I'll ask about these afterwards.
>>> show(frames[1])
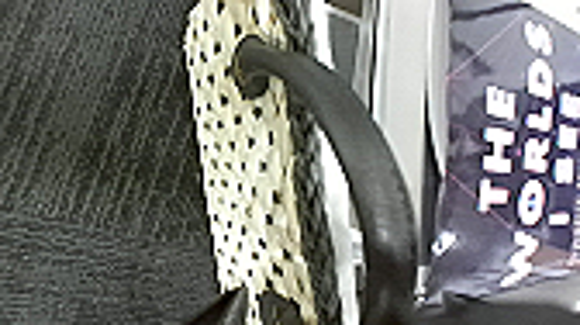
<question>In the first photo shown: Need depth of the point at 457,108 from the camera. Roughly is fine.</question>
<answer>It's about 136 mm away.</answer>
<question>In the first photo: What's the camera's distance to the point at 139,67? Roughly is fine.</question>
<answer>Approximately 243 mm.</answer>
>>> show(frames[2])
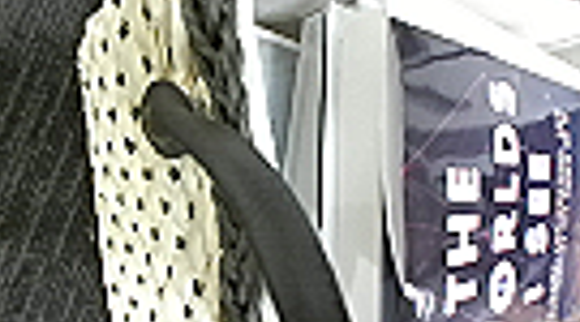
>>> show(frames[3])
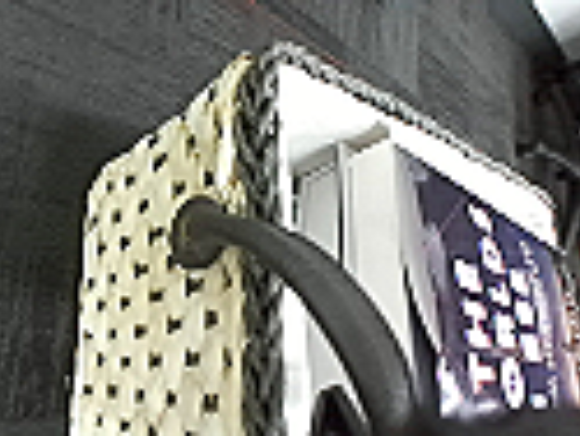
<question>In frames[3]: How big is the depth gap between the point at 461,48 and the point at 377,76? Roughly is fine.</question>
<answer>339 mm.</answer>
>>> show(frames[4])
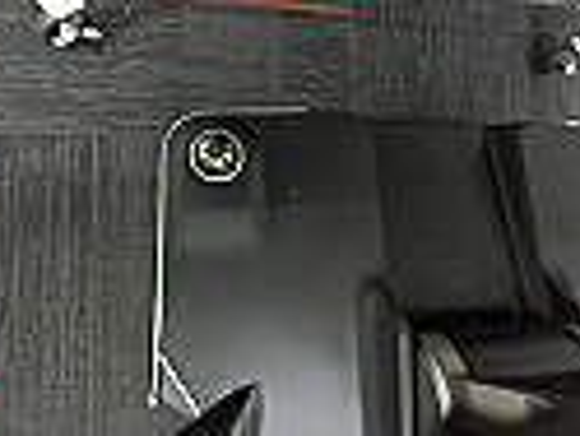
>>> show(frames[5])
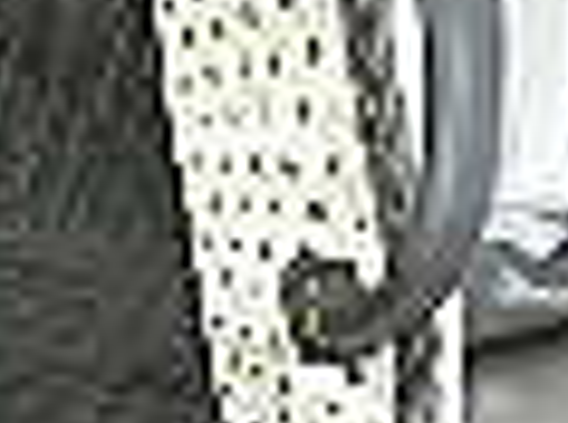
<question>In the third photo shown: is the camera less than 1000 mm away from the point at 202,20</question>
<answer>Yes.</answer>
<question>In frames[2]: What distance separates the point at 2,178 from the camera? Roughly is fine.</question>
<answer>Around 215 mm.</answer>
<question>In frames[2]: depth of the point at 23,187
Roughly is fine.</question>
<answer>222 mm, roughly.</answer>
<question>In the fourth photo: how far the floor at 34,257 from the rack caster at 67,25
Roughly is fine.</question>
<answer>It's about 345 mm.</answer>
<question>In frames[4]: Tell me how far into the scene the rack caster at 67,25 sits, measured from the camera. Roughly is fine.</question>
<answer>Roughly 622 mm.</answer>
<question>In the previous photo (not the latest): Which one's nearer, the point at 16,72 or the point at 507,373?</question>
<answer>Going with the point at 507,373.</answer>
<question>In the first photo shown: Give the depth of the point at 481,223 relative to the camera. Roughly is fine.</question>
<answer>I'd estimate 147 mm.</answer>
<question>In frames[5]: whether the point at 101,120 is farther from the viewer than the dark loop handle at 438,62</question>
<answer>Yes.</answer>
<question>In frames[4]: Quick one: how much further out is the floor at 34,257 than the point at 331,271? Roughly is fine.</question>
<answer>It's 230 mm deeper.</answer>
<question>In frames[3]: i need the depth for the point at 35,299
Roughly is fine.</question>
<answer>The camera is 389 mm from the point at 35,299.</answer>
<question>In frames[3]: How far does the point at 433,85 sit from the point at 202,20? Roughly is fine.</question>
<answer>My estimate is 685 mm.</answer>
